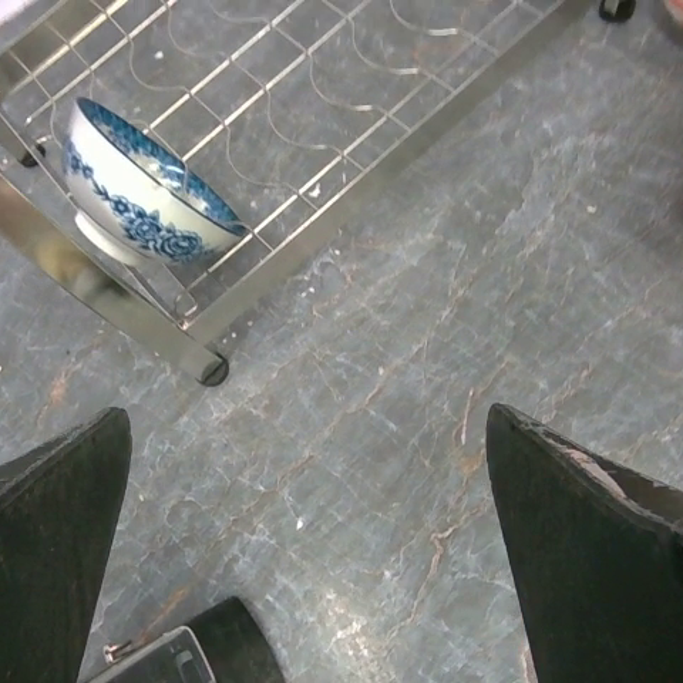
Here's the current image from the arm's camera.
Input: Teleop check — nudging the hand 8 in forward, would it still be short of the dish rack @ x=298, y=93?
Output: Yep
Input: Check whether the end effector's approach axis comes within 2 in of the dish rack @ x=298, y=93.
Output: Nope
